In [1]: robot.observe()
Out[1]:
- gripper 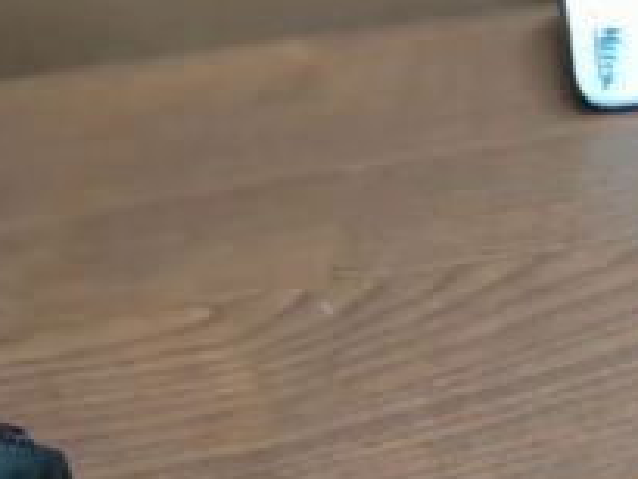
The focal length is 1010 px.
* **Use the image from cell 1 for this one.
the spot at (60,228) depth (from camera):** 49.5 centimeters
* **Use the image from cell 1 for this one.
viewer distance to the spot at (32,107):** 61.4 centimeters
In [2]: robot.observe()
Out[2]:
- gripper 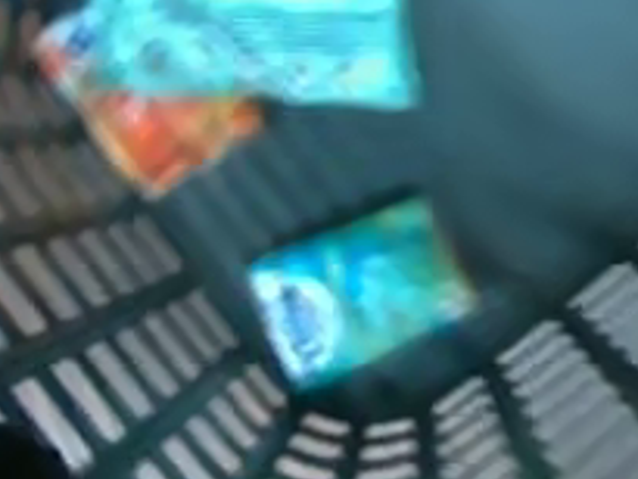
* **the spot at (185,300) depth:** 39.2 centimeters
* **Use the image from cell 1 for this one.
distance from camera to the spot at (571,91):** 50.5 centimeters
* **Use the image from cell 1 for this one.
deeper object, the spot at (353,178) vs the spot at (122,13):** the spot at (122,13)
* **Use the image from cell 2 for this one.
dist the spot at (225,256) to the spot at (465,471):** 14.9 centimeters
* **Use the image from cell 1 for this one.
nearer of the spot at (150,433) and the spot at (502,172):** the spot at (150,433)
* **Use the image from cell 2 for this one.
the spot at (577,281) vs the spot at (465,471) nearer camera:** the spot at (465,471)
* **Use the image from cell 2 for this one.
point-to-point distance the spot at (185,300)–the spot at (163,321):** 2.8 centimeters
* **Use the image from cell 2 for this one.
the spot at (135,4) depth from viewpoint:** 37.6 centimeters
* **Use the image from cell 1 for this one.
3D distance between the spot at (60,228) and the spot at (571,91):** 25.2 centimeters
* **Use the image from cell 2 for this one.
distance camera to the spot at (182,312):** 38.3 centimeters
